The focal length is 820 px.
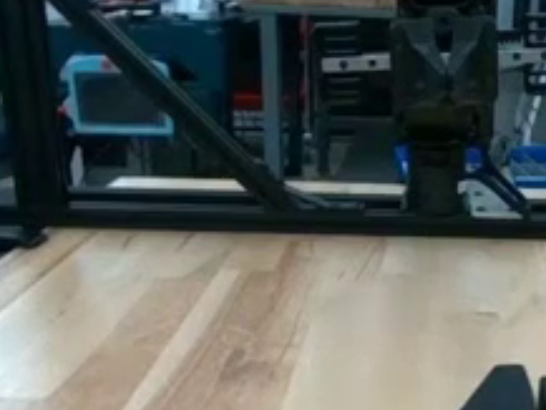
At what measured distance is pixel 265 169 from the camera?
30.01 inches

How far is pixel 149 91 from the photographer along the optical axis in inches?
29.44

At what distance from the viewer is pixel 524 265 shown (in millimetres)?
647

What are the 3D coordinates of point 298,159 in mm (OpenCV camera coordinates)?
(98, -151, 2855)

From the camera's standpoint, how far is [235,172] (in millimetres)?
759

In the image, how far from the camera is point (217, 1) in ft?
8.211

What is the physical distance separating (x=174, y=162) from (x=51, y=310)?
6.739 ft

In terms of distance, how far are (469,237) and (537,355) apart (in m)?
0.233

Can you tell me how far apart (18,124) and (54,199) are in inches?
2.78

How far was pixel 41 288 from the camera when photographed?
0.659m

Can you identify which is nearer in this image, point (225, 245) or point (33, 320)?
point (33, 320)

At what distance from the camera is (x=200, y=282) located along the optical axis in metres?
0.648

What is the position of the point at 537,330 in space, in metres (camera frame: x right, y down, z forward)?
(0.181, 0.086, 0.535)

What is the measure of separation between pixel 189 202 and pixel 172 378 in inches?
12.61

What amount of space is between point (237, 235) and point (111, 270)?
119 millimetres

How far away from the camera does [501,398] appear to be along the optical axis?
89 mm

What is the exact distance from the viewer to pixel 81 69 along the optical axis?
8.323 feet

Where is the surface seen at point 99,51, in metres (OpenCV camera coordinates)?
(-0.140, -0.128, 0.749)

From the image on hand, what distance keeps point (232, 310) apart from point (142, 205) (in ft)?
0.764
